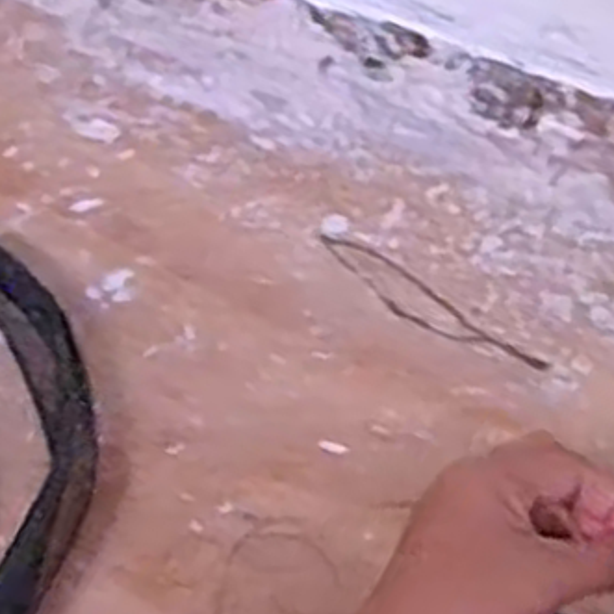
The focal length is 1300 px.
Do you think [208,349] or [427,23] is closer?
[208,349]

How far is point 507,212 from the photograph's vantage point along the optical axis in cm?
65.3

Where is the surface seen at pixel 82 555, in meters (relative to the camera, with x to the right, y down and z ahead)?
(-0.090, 0.099, 0.514)

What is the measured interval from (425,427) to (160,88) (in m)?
0.263

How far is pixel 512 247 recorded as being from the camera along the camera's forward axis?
64.0 cm

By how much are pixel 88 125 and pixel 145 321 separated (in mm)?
141

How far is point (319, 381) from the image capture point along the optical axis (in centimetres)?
58.4

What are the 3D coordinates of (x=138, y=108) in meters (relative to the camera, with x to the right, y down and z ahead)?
(-0.090, -0.106, 0.703)

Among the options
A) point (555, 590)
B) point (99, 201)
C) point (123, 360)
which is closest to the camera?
point (555, 590)

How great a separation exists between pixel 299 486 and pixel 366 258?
0.137 metres

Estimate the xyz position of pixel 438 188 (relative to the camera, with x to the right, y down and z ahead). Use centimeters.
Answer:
(6.7, -6.0, 66.5)

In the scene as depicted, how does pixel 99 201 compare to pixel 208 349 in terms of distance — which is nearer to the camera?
pixel 208 349

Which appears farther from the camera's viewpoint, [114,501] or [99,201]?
[99,201]

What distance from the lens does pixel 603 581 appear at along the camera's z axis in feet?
1.456

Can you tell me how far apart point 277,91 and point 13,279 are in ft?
0.604

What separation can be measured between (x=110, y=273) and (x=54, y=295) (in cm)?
3.0

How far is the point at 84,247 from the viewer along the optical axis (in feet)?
2.089

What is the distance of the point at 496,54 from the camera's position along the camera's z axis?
2.216ft

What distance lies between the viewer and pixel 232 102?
0.708m

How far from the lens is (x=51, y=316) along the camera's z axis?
0.605 m

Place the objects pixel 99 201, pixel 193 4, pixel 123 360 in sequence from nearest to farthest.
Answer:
1. pixel 123 360
2. pixel 99 201
3. pixel 193 4

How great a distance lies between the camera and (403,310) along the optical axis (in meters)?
0.613

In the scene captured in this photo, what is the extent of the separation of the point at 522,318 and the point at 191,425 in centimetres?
16.5
